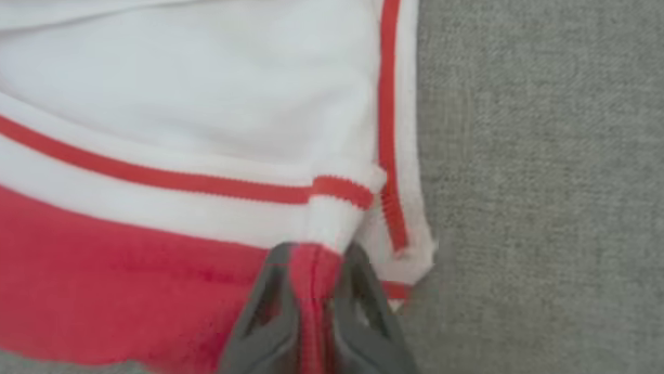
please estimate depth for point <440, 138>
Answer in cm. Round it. Point <440, 138> sits about 11 centimetres away.
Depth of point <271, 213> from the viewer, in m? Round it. 0.10 metres.
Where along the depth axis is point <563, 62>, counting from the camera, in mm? Its depth is about 111 millimetres.
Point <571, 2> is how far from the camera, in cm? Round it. The camera is 12 centimetres from point <571, 2>.
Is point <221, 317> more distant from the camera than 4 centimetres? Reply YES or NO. YES
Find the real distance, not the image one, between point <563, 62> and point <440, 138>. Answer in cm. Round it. Roughly 3 centimetres.
